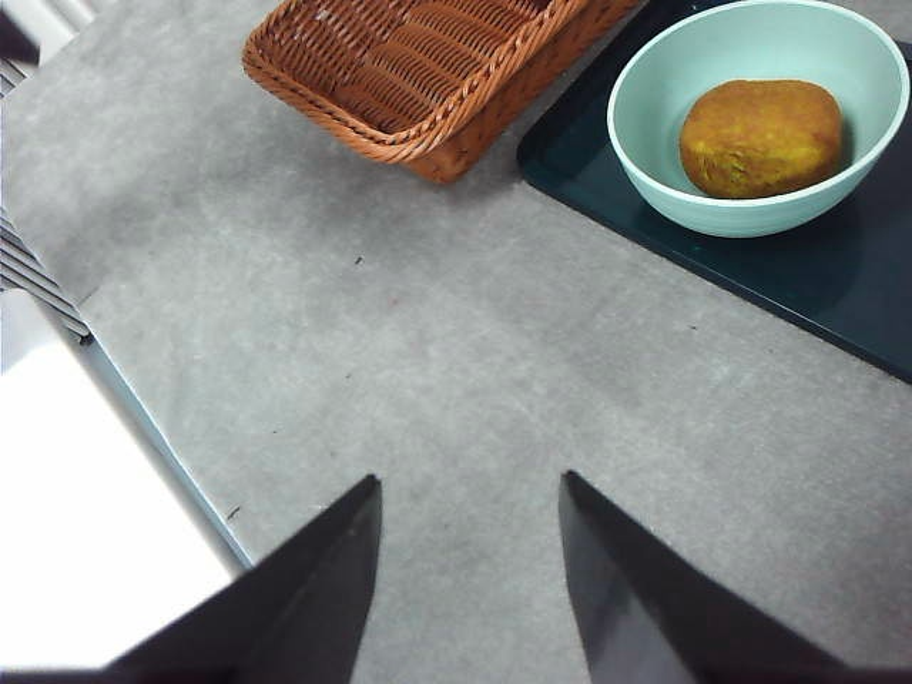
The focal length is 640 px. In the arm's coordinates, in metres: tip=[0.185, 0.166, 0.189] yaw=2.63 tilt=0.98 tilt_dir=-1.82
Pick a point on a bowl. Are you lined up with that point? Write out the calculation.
Bowl: at (670, 158)
Spot straight below the gripper: (612, 626)
Error right in the picture ≈ 0.058 m
Error up in the picture ≈ 0.213 m
Picture right, in the arm's axes = (cos(yaw), sin(yaw)) = (cos(2.63), sin(2.63)) = (-0.872, 0.490)
Picture up, in the arm's axes = (-sin(yaw), cos(yaw)) = (-0.490, -0.872)
Move = error right × picture right + error up × picture up = 0.058 × (-0.872, 0.490) + 0.213 × (-0.490, -0.872) = (-0.155, -0.157) m
Target = tip + move = (0.185, 0.166) + (-0.155, -0.157) = (0.030, 0.009) m
Length of the move = √((-0.155)² + (-0.157)²) = 0.221 m
Lined up (within 0.02 m)? 0.221 ≥ 0.02, so no
